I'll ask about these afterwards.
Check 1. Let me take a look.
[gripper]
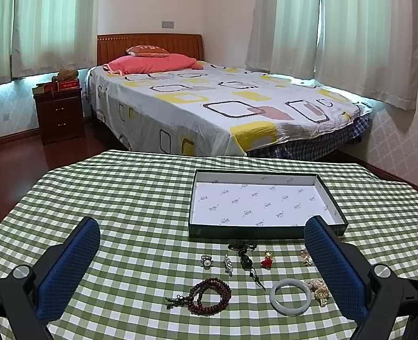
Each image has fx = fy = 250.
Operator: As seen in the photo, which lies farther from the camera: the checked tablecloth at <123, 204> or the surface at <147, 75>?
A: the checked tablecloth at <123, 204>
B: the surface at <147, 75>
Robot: B
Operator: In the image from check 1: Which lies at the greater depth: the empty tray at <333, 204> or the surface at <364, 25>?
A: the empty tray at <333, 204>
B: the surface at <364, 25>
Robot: B
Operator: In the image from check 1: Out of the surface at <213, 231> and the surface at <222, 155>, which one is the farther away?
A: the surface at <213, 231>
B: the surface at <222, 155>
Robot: B
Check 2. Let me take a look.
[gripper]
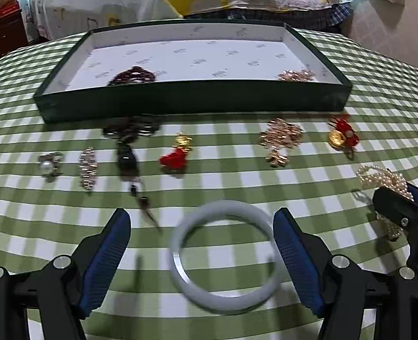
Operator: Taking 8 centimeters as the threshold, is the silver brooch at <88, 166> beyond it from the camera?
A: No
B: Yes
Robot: B
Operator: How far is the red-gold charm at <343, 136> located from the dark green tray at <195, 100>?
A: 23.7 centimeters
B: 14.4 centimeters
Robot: B
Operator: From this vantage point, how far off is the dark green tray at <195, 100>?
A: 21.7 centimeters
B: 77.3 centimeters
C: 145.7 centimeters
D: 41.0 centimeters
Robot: A
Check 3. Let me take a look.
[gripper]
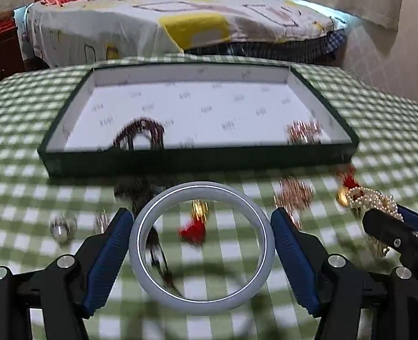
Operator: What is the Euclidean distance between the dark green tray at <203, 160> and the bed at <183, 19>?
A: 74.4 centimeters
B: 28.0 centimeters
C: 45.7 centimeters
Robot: C
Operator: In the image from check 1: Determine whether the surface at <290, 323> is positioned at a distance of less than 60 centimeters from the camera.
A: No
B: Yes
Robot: B
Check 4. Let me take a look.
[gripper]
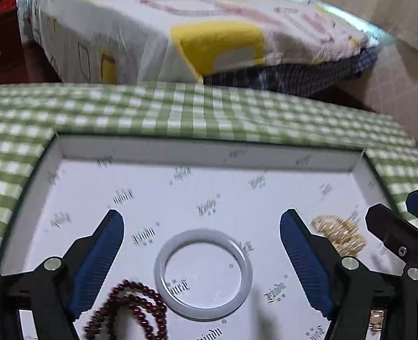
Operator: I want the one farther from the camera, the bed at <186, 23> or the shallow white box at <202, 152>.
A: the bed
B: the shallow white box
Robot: A
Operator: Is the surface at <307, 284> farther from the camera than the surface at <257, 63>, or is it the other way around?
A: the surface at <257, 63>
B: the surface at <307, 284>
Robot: A
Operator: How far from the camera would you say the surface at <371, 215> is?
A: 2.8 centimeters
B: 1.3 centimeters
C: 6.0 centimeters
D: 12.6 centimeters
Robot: D
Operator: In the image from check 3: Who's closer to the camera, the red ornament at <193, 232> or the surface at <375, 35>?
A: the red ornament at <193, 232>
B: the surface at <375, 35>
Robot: A
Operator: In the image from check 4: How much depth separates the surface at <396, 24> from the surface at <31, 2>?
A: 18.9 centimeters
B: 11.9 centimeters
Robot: A
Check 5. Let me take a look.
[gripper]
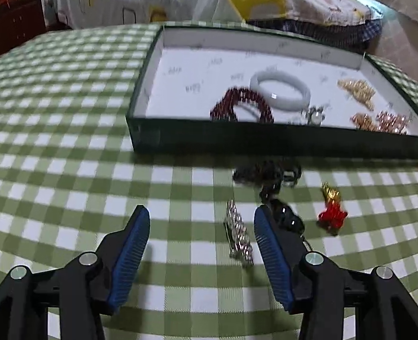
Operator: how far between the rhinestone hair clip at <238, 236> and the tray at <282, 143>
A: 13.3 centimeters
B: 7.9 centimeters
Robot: B
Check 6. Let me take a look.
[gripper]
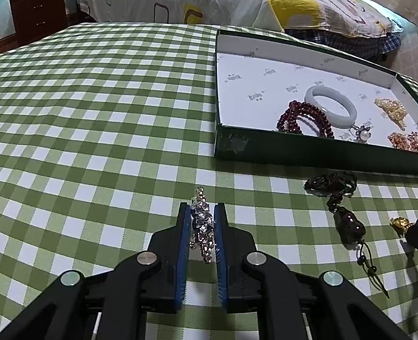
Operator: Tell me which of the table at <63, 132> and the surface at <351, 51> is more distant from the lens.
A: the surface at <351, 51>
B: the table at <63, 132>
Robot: A
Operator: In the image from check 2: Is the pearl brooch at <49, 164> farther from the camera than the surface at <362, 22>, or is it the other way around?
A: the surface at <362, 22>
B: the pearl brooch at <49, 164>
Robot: A
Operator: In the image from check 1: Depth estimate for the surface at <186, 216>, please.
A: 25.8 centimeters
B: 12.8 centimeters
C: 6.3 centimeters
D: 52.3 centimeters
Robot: D
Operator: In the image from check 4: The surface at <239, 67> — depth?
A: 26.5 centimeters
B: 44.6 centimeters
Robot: B
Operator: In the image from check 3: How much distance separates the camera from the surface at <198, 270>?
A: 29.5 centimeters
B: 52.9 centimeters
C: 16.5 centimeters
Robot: C
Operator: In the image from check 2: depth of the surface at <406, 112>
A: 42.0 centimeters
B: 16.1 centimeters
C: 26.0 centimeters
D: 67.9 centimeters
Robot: C
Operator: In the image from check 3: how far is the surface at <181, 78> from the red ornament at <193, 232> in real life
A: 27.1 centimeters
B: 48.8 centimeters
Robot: A
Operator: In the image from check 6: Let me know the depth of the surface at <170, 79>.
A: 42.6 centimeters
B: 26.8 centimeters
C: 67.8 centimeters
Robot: B
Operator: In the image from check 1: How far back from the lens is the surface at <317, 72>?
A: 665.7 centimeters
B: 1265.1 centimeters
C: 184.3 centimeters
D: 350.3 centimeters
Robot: C
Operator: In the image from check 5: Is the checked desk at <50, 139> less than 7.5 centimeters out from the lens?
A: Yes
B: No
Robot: B
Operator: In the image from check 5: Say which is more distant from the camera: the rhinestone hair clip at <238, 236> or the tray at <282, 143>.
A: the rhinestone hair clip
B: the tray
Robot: B
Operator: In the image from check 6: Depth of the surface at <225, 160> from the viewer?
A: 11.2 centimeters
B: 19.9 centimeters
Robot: B
